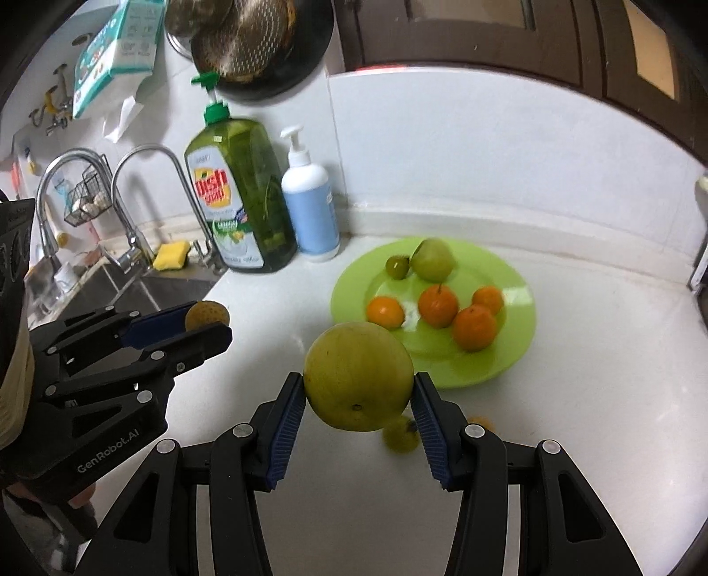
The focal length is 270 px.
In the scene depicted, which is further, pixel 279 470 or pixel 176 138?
pixel 176 138

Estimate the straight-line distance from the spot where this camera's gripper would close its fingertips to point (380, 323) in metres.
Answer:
0.133

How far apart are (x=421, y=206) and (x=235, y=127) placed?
0.905ft

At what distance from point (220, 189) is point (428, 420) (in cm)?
32.9

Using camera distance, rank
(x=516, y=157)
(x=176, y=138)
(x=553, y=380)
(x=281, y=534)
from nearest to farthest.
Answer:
(x=281, y=534) < (x=553, y=380) < (x=516, y=157) < (x=176, y=138)

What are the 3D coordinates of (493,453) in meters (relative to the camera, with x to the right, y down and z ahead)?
(0.040, 0.044, 0.064)

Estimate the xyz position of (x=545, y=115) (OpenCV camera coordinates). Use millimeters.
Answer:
(237, -239, 218)

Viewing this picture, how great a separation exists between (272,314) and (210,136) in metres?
0.234

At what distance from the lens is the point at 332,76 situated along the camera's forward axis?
264mm

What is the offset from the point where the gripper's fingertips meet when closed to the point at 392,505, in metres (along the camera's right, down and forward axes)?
(0.024, 0.110, 0.030)

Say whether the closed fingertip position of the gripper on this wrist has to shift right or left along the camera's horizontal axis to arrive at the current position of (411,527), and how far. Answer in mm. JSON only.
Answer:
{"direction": "right", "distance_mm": 38}

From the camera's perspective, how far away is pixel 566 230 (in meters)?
0.305

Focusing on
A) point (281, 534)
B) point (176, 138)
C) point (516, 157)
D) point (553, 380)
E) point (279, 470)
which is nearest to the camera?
point (279, 470)

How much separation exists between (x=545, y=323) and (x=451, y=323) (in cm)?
11.9

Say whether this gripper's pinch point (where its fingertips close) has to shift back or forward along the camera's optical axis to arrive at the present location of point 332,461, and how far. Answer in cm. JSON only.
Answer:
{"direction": "forward", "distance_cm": 6.1}

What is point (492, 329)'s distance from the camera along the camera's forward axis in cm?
21.9

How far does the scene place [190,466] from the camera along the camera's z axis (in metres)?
0.061

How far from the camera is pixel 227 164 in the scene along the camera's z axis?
0.854ft

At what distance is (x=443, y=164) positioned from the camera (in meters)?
0.320

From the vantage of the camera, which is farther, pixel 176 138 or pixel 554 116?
pixel 176 138

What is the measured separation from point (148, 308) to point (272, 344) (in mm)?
338

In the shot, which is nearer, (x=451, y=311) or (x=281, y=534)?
(x=281, y=534)

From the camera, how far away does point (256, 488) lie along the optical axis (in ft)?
0.208

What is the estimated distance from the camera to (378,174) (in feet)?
1.174

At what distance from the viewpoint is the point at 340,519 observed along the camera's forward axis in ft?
0.507

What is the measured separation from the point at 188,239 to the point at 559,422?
71.3 centimetres

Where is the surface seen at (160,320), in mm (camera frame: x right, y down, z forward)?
(-116, 9, 130)
